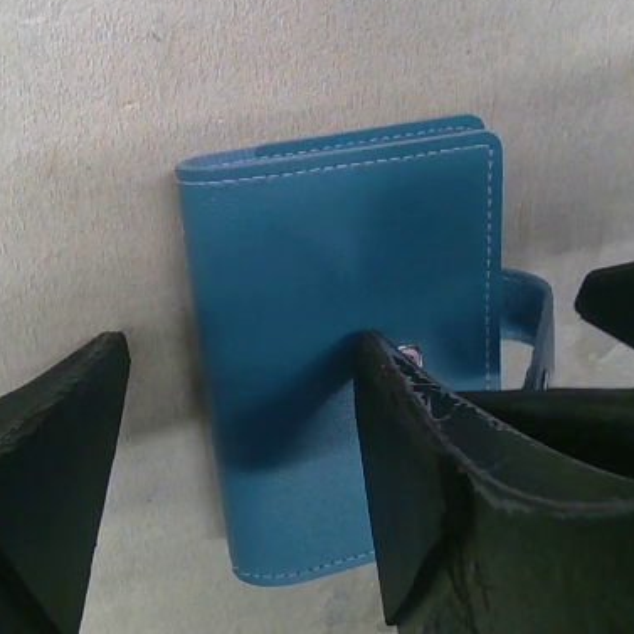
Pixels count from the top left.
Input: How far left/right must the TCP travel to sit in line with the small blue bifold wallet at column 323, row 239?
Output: Right 0.7 in
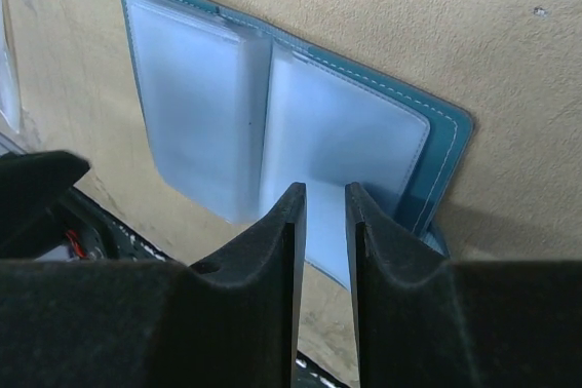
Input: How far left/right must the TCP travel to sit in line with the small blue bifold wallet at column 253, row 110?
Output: Left 1.1 in
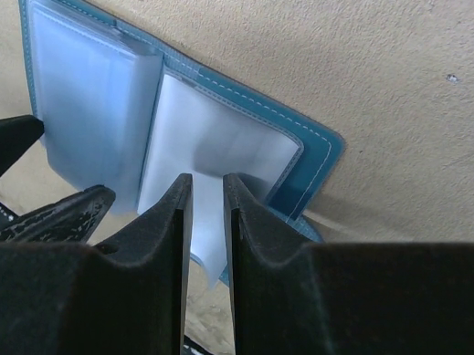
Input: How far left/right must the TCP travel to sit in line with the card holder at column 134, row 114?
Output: Left 1.2 in
